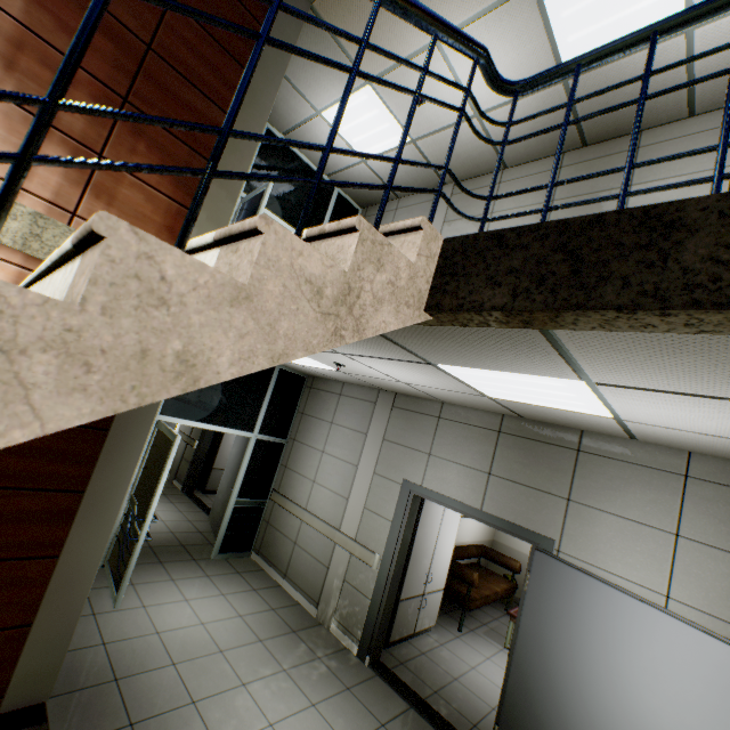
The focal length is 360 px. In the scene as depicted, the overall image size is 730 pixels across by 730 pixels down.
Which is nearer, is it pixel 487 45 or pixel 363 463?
pixel 487 45

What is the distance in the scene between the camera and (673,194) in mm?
3777

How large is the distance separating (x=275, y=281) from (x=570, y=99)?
152 centimetres

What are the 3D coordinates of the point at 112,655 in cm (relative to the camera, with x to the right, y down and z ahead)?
(-238, 274, 345)

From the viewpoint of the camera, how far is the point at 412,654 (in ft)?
16.0

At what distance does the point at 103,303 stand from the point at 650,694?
3.96 m

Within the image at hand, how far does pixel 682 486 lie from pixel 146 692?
491cm

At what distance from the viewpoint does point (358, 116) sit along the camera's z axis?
5125mm

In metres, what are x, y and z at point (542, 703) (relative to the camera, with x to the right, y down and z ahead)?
(1.49, 2.85, 3.08)

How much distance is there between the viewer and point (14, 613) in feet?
8.79

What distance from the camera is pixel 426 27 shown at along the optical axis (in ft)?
4.41

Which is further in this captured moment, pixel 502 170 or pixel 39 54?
pixel 502 170

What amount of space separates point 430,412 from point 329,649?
3160mm

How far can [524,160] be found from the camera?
198 inches

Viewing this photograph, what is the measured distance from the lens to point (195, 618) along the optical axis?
4301 millimetres

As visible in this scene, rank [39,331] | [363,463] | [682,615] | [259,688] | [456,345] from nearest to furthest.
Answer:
1. [39,331]
2. [456,345]
3. [682,615]
4. [259,688]
5. [363,463]

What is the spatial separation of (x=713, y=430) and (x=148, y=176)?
4396 mm

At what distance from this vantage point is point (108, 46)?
2734mm

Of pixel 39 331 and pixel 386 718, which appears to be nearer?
pixel 39 331

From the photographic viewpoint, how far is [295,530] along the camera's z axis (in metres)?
5.82

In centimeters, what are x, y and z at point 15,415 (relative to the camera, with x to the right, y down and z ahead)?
(-57, 8, 59)

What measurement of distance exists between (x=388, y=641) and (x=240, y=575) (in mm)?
2391

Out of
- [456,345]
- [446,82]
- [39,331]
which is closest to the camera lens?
[39,331]
